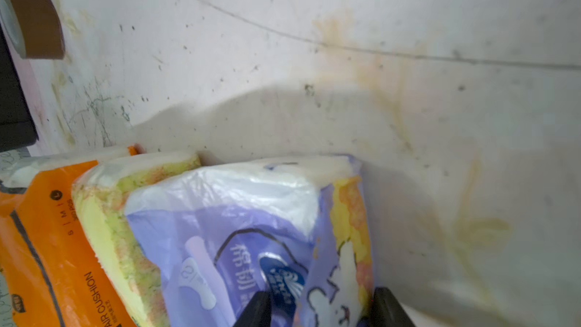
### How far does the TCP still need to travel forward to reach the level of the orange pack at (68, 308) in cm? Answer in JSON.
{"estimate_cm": 3.9}

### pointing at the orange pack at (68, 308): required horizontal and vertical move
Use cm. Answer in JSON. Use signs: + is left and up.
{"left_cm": 16.4, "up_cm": -6.2}

